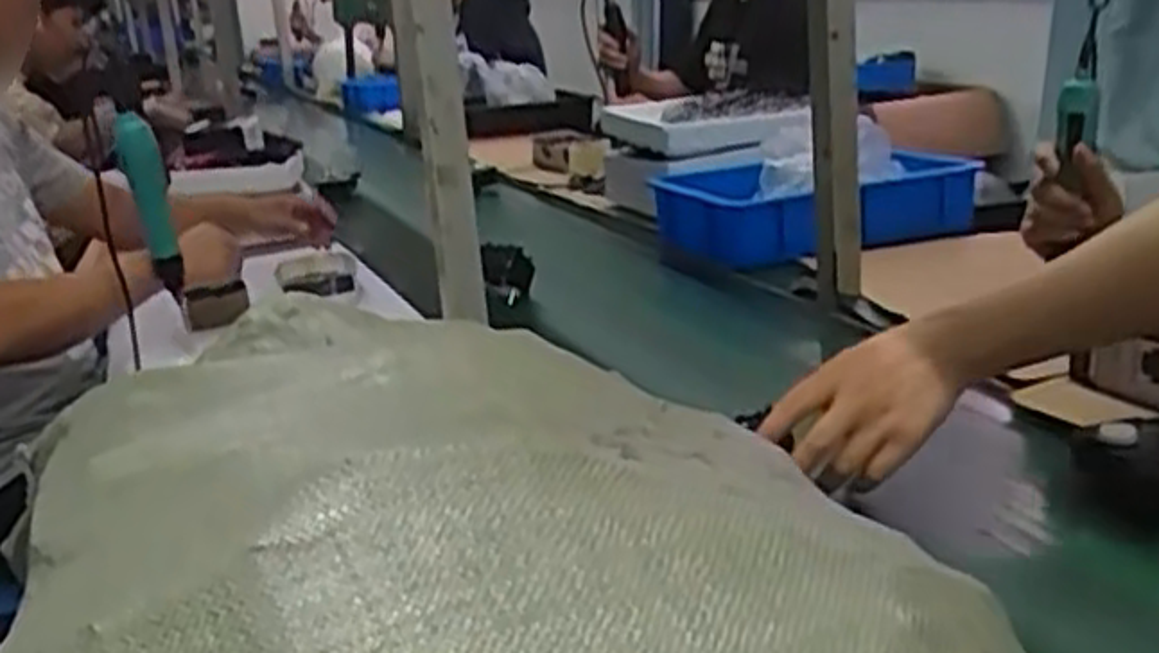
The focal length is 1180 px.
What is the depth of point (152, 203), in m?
1.498
